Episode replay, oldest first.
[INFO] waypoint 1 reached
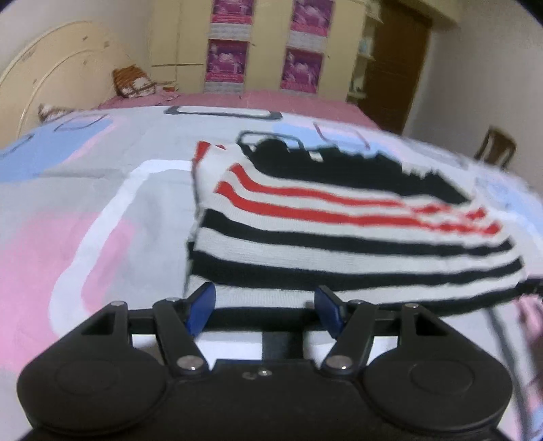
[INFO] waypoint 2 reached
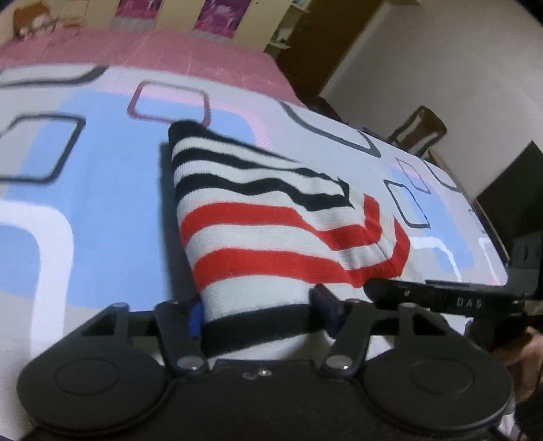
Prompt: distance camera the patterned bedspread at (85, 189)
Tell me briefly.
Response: Approximately 6.4 in.

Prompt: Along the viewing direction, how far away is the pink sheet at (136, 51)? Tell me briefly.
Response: Approximately 39.4 in.

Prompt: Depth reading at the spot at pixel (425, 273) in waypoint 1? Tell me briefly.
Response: It's 7.8 in away.

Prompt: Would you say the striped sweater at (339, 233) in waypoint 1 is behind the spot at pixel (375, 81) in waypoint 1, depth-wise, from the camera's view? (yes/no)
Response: No.

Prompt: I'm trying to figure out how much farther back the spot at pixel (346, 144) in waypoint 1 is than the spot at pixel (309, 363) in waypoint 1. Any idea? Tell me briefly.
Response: 13.8 in behind.

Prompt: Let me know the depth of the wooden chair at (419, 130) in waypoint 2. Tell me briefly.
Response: Around 79.8 in.

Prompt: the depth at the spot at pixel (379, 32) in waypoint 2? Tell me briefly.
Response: The depth is 87.5 in.

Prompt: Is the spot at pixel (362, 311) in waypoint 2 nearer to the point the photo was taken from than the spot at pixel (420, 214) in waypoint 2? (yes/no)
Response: Yes.

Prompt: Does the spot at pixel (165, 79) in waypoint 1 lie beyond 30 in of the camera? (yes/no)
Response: Yes.

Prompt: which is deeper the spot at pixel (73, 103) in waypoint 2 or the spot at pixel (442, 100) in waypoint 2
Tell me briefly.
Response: the spot at pixel (442, 100) in waypoint 2

